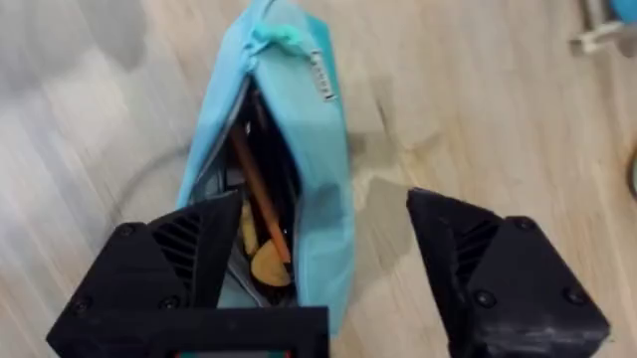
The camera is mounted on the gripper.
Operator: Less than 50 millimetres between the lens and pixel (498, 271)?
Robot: nope
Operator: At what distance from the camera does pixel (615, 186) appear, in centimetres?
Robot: about 36.1 centimetres
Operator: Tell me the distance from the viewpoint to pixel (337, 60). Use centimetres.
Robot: about 29.1 centimetres
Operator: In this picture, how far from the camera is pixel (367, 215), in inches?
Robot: about 12.4 inches
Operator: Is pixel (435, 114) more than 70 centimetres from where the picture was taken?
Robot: nope
